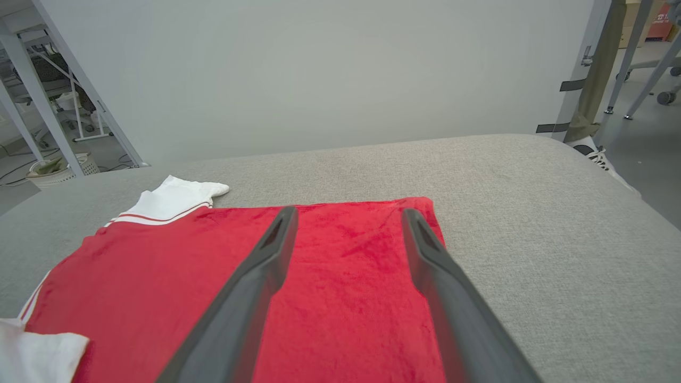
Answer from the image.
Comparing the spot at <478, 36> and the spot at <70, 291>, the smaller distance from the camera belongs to the spot at <70, 291>.
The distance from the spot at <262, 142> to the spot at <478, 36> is 562 millimetres.
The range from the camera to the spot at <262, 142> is 730 millimetres.
